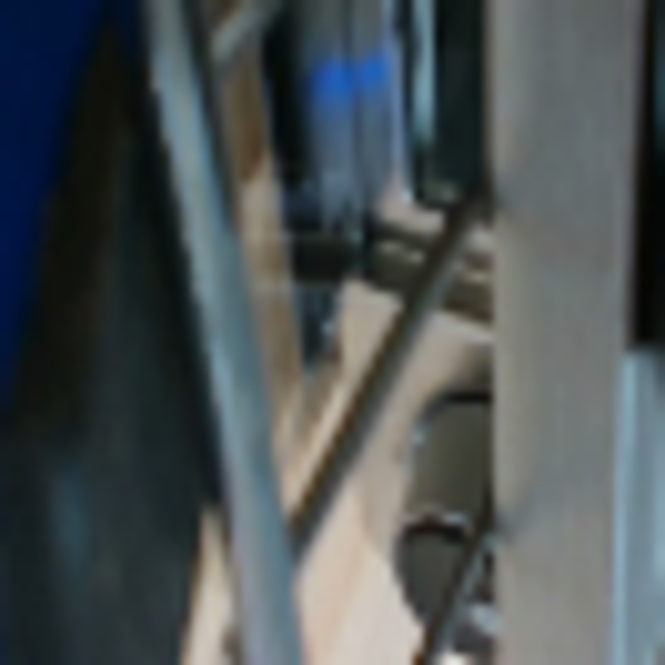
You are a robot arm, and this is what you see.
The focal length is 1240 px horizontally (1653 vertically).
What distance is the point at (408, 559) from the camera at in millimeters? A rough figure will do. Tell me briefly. Estimated at 247 millimeters.
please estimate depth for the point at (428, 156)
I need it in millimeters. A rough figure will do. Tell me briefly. Approximately 247 millimeters.
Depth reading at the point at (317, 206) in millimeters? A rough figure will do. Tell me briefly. 252 millimeters.
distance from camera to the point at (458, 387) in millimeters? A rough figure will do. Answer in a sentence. It's about 247 millimeters away.
